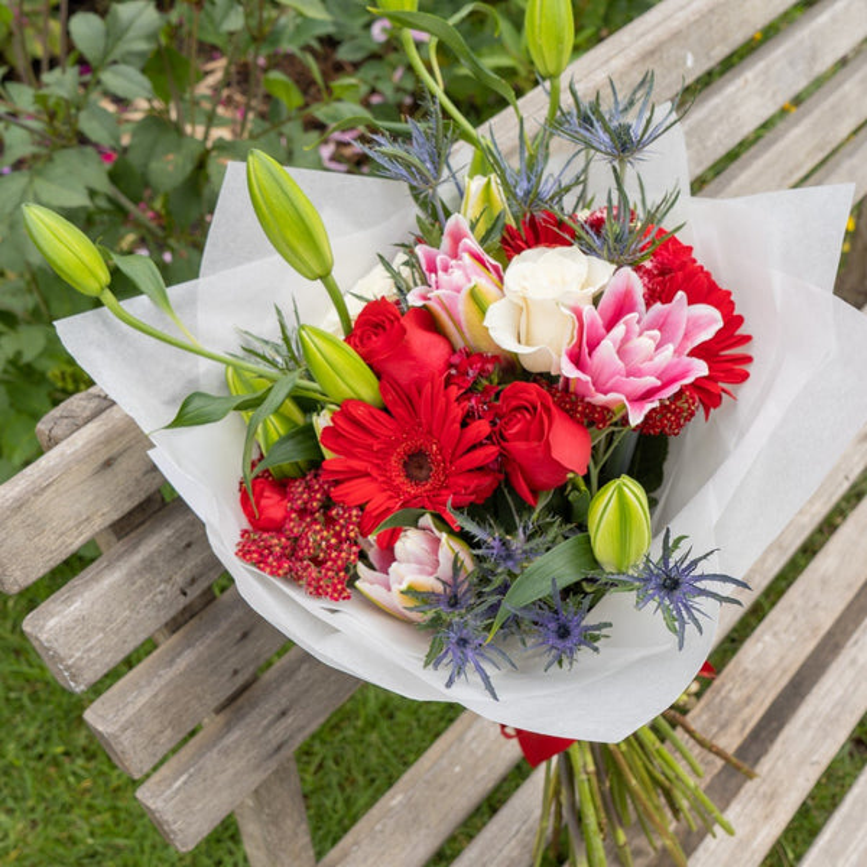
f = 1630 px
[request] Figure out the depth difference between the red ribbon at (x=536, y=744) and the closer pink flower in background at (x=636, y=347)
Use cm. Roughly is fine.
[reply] The gap is 28 centimetres.
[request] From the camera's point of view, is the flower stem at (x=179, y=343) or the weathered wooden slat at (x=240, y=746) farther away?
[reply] That would be the weathered wooden slat.
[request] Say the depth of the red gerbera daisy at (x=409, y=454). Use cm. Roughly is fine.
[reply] It's roughly 86 centimetres from the lens.
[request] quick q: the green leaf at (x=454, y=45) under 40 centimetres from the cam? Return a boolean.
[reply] false
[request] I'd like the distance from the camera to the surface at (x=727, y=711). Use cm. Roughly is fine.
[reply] Roughly 136 centimetres from the viewpoint.
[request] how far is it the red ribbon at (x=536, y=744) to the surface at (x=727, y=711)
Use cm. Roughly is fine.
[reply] My estimate is 30 centimetres.
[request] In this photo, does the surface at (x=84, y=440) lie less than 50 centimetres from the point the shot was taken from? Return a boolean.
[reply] false
